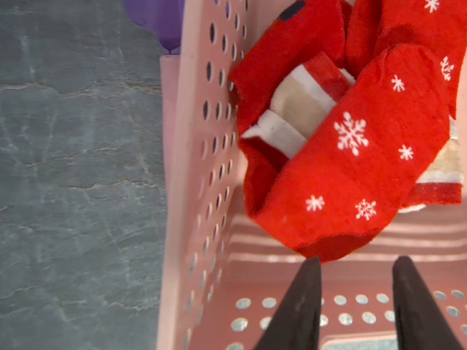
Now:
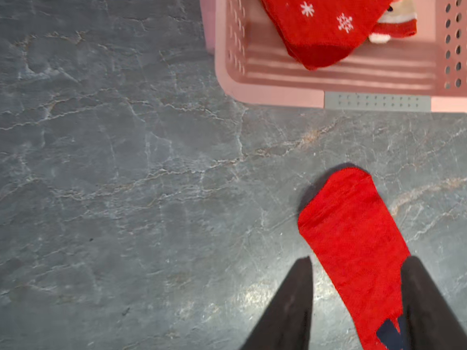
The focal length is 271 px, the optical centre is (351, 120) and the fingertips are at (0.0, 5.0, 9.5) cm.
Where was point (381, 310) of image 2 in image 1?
out of view
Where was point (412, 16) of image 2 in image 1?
[457, 177]
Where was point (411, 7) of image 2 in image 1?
[456, 162]
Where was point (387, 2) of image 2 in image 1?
[426, 164]
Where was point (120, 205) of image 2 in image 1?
out of view
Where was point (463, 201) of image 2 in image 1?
out of view
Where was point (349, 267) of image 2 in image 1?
out of view
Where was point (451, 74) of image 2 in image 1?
out of view
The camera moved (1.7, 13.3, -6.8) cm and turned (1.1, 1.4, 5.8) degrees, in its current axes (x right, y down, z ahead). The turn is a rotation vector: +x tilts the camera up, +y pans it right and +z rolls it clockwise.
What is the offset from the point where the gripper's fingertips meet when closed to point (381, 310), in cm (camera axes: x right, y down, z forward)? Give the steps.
Match in image 1: out of view, so can't triangulate
Depth ~ 26.8 cm
Right of the camera ~ 2.9 cm
Down from the camera ~ 17.6 cm
Offset = (right, down, depth) - fingertips = (2.9, 17.6, 26.8) - (0.0, 5.0, 9.5) = (2.9, 12.6, 17.3) cm
If I closed now, would that point be between the fingertips? no
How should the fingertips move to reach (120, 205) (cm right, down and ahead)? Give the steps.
Match in image 1: out of view, so can't triangulate
Depth ~ 21.5 cm
Right of the camera ~ -18.4 cm
Down from the camera ~ 6.3 cm
Offset = (right, down, depth) - fingertips = (-18.4, 6.3, 21.5) - (0.0, 5.0, 9.5) = (-18.4, 1.3, 12.0) cm
If I closed now, would that point be between the fingertips? no
